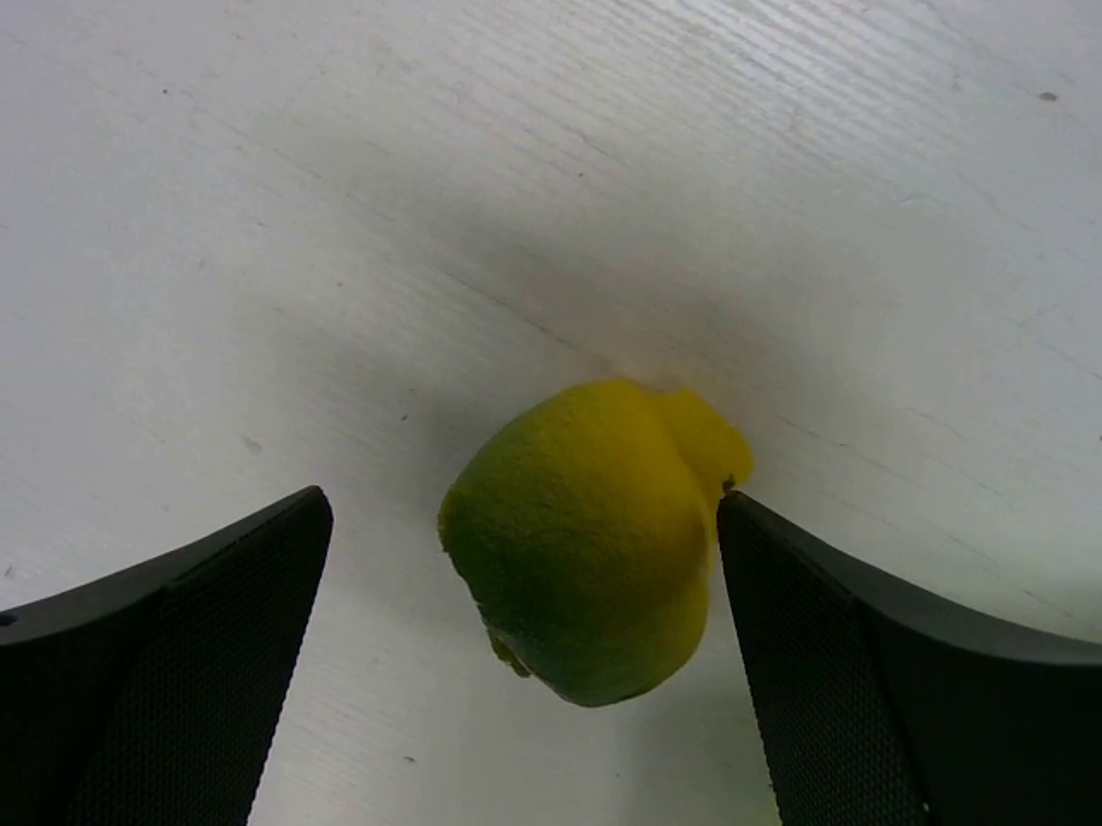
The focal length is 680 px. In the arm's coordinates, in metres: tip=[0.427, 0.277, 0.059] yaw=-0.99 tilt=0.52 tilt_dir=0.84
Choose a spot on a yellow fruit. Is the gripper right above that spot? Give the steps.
Yellow fruit: pixel (579, 520)
Where the gripper would land: (523, 498)
Error right in the image ≈ 0.013 m
Error up in the image ≈ 0.003 m
Image right, in the arm's axes = (cos(yaw), sin(yaw)) = (cos(-0.99), sin(-0.99)) = (0.549, -0.836)
Image up, in the arm's axes = (-sin(yaw), cos(yaw)) = (0.836, 0.549)
Move = error right × image right + error up × image up = 0.013 × (0.549, -0.836) + 0.003 × (0.836, 0.549) = (0.010, -0.009) m
Goal = tip + move = (0.427, 0.277) + (0.010, -0.009) = (0.437, 0.268) m
Length of the move = √(0.010² + (-0.009)²) = 0.013 m
Lined up (within 0.02 m)? 0.013 < 0.02, so yes
